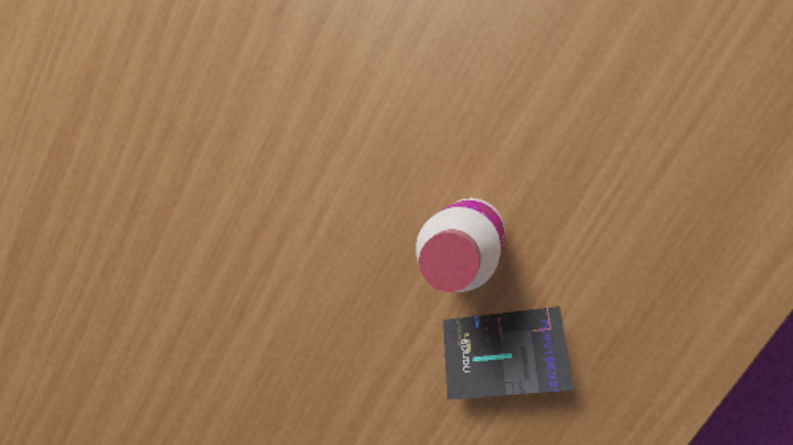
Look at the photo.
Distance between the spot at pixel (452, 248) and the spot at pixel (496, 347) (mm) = 126
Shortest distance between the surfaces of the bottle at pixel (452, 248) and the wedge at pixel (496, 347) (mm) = 36
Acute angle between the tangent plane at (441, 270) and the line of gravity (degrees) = 90
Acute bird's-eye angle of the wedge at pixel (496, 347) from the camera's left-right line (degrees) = 11
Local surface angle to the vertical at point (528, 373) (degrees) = 55
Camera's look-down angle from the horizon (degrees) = 74
